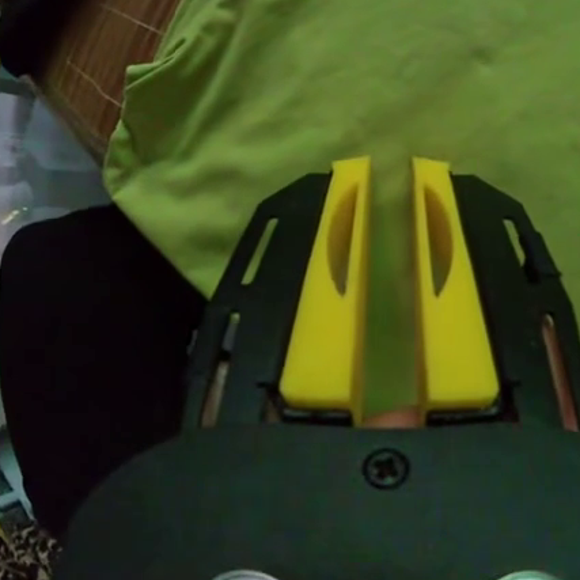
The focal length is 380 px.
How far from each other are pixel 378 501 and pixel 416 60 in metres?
0.211

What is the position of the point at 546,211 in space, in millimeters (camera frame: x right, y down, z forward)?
(131, -35, 162)

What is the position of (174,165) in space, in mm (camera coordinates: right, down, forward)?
(-90, -88, 276)

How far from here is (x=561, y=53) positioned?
0.444 feet

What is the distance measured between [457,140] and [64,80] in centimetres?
47.4

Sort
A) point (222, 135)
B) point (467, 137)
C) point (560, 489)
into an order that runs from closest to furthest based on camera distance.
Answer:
point (560, 489) < point (467, 137) < point (222, 135)

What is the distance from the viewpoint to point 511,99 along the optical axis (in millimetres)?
157

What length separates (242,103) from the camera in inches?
9.35

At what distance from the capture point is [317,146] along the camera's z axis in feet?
0.715

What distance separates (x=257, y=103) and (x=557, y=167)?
0.190m

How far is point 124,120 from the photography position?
27.6 cm

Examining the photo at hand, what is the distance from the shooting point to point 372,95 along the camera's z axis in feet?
0.640

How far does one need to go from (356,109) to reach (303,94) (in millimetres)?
38

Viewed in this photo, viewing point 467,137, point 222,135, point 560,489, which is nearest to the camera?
point 560,489

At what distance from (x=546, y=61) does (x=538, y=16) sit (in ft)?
0.092

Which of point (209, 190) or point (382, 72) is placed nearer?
point (382, 72)

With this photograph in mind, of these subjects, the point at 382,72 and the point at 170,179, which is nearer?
the point at 382,72

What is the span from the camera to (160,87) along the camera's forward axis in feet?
0.839

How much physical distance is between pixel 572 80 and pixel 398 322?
16.7cm

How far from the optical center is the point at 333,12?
0.193 metres

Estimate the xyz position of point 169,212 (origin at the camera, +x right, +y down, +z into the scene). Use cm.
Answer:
(-9.2, -5.3, 28.1)

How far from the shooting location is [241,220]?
0.838 feet

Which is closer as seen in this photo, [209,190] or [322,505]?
[322,505]
